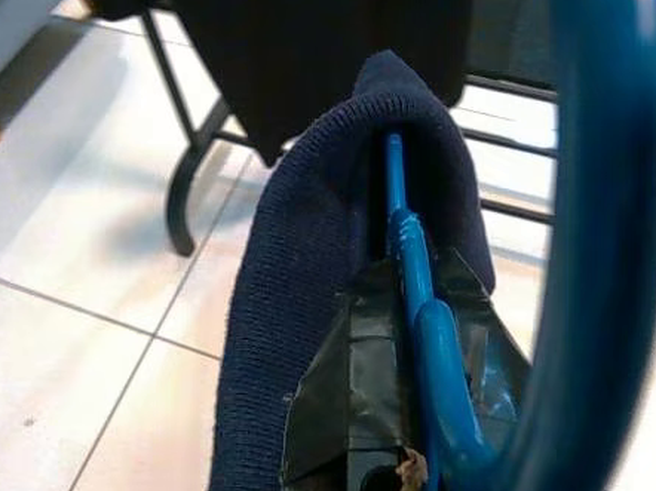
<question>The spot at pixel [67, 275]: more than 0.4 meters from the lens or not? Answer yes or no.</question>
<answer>Yes.</answer>
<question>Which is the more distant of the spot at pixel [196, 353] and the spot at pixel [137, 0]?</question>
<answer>The spot at pixel [196, 353].</answer>
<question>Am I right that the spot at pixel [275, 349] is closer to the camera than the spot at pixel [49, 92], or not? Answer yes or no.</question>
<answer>Yes.</answer>
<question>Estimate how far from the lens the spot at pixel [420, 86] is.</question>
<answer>0.137 meters.</answer>
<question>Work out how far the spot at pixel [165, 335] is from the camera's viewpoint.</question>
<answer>0.836 meters.</answer>
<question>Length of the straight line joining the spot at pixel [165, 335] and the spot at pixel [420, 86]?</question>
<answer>0.757 meters.</answer>
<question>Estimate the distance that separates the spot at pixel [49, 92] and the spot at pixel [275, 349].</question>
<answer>1.124 meters.</answer>
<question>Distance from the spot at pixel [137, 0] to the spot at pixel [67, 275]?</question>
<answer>0.526 meters.</answer>
